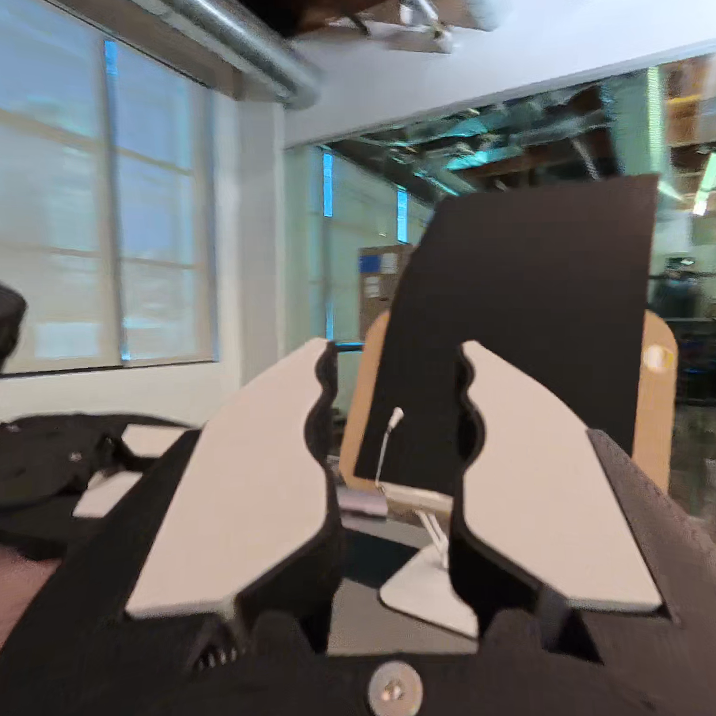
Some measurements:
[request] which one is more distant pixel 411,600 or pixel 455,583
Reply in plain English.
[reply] Looks like pixel 411,600.
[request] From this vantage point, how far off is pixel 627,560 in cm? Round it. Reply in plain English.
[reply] 6 centimetres or so.
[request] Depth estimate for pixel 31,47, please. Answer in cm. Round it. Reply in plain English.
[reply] Roughly 276 centimetres.
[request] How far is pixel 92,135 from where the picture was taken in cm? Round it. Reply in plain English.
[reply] 303 centimetres or so.
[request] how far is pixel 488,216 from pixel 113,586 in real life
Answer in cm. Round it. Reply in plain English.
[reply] About 62 centimetres.
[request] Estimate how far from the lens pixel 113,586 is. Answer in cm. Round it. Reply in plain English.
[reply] Maybe 7 centimetres.
